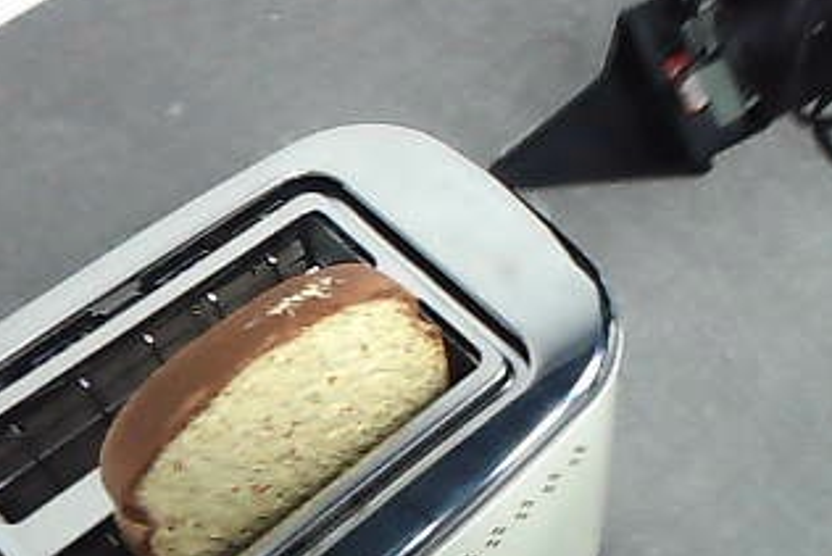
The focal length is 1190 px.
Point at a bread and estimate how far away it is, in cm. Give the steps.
Location: (306, 375)
Opposite edges: (117, 523), (410, 295)
Span in pixels = √((410 − 117)² + (523 − 295)²) = 371 px
Physical span ≈ 10.3 cm
Distance = focal length × physical span ÷ span in pixels = 1190 × 10.3 ÷ 371 = 33.0 cm
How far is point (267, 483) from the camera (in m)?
0.35
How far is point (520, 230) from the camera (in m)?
0.41
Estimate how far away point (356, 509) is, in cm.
35.3
